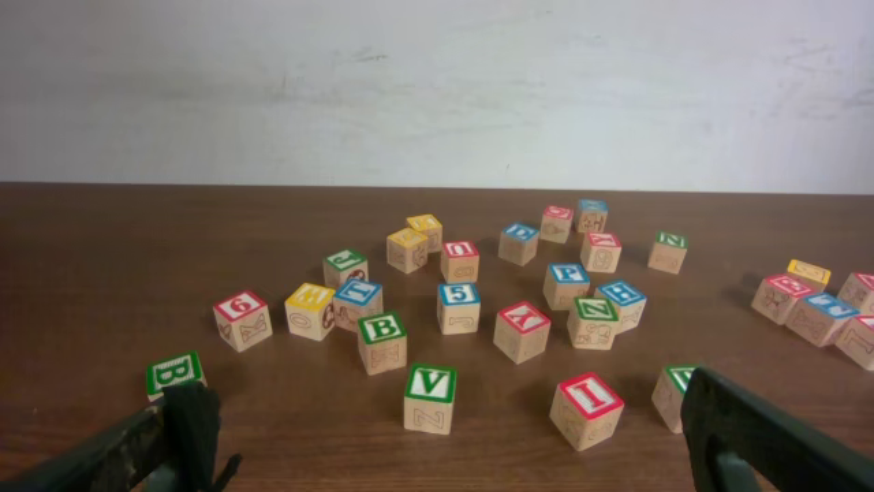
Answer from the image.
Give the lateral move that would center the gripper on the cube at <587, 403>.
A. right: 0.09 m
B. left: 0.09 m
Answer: A.
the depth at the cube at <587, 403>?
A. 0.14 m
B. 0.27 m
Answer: B.
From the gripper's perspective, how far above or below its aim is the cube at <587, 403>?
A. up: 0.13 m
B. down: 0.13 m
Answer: B.
